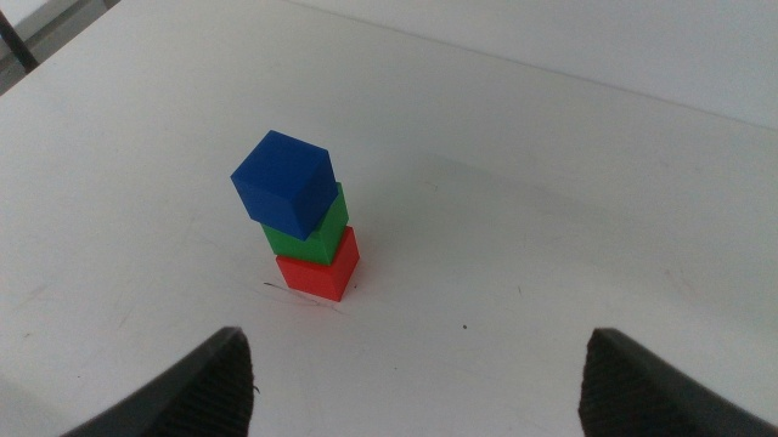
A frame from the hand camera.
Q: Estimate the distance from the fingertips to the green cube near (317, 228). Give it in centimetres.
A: 29.3
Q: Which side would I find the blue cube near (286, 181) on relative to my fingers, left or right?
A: left
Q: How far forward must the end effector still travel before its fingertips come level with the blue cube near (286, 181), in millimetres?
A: 258
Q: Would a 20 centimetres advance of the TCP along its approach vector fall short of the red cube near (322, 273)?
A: yep
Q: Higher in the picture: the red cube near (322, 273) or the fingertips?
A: the red cube near (322, 273)
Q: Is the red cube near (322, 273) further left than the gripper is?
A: yep
